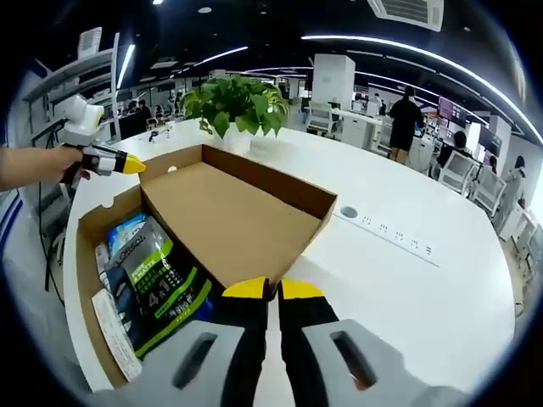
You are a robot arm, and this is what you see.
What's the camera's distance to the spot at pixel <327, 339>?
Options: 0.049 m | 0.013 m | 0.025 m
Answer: 0.049 m
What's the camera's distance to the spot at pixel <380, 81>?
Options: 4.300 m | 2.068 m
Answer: 4.300 m
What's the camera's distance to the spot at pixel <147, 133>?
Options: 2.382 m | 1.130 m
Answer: 1.130 m
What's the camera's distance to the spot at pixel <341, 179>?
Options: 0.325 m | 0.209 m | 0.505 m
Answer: 0.505 m
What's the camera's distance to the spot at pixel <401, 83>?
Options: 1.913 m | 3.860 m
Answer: 3.860 m
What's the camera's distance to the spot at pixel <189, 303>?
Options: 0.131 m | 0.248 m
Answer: 0.131 m
